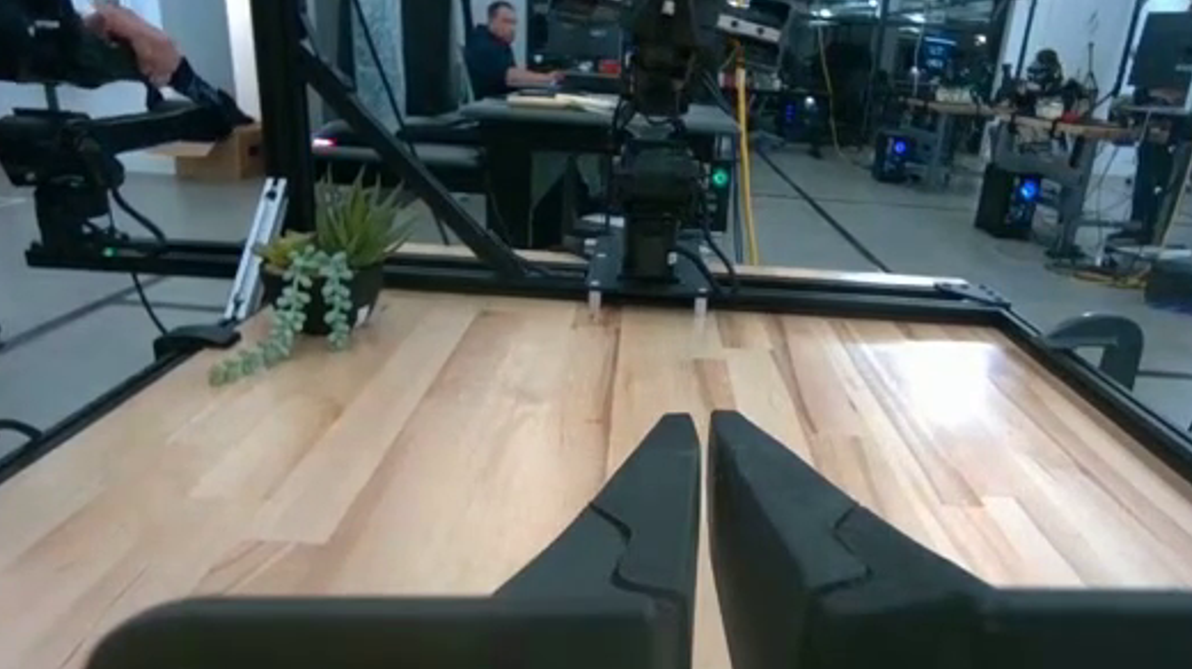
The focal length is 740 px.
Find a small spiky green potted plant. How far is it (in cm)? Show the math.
Location: (322, 266)
Opposite edges: (264, 266), (366, 317)
Apparent size = √((366 − 264)² + (317 − 266)²) = 114 px
Physical size ≈ 9.1 cm
Distance from the camera = focal length × physical size / apparent size = 740 × 9.1 / 114 = 59.1 cm
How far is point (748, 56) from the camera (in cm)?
57.8
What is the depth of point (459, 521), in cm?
40.3
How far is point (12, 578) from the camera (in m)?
0.34
